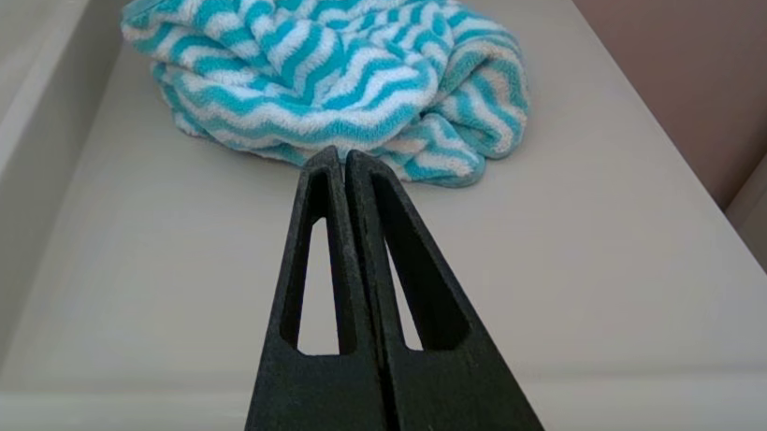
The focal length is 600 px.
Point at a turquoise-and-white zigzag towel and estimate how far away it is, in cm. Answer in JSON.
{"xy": [317, 55], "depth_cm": 30.9}
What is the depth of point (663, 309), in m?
0.289
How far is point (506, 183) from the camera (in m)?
0.353
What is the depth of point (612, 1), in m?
0.589
